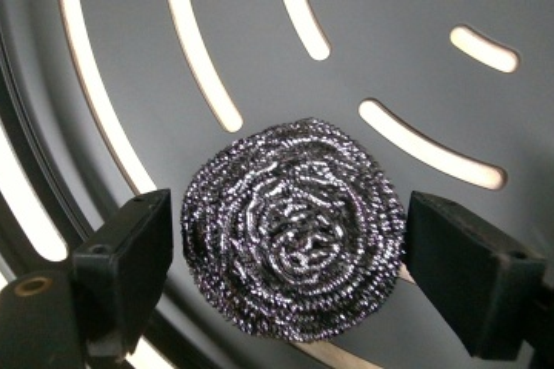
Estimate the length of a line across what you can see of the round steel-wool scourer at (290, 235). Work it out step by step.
Actual size ~ 5.0 cm
Endpoints: (203, 294), (382, 175)
Size in pixels = sqrt((382 - 203)**2 + (294 - 175)**2) = 215 px
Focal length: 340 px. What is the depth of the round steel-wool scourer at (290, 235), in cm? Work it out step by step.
Distance = focal length * actual size / size in pixels = 340 * 5.0 / 215 = 7.9 cm
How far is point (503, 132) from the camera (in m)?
0.118
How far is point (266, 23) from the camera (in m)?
0.122
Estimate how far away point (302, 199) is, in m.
0.072
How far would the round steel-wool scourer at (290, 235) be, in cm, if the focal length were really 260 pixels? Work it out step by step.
Distance = focal length * actual size / size in pixels = 260 * 5.0 / 215 = 6.0 cm
